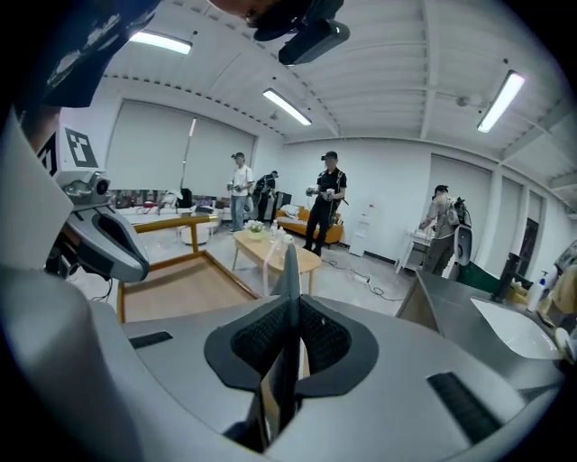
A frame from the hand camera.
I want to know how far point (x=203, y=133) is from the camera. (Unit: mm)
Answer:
2424 mm
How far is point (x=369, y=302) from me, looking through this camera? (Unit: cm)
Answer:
128.9 cm
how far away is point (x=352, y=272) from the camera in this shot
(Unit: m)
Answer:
1.931 m
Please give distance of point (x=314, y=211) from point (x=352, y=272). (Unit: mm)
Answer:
1121 mm
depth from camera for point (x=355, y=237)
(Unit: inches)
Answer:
106.3 in
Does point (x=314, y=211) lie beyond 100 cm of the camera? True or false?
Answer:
True
